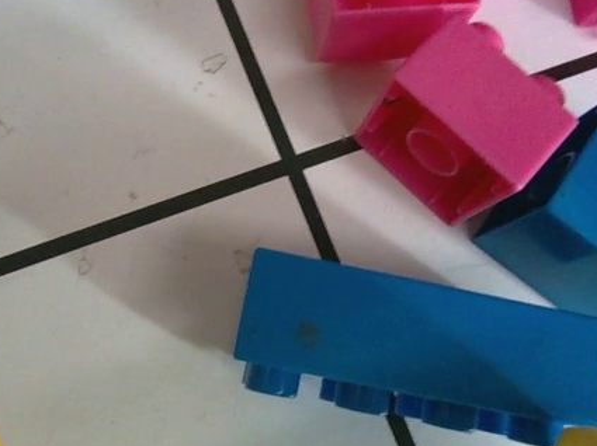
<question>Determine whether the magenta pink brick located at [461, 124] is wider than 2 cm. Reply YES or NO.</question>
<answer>YES.</answer>
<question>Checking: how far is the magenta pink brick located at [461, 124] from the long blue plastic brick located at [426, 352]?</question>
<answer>Roughly 4.2 cm.</answer>
